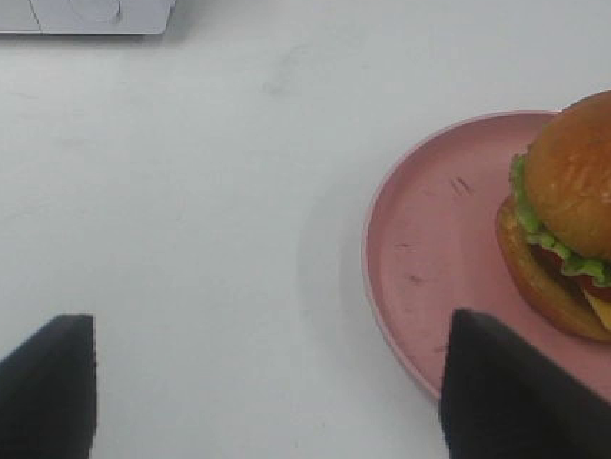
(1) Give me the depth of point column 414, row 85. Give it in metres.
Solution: 0.487 metres.
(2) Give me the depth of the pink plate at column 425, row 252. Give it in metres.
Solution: 0.405 metres.
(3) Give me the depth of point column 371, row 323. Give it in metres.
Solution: 0.380 metres.
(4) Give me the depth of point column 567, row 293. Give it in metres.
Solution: 0.353 metres.
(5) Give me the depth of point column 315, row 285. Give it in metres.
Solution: 0.394 metres.
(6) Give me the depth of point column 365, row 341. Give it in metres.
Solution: 0.375 metres.
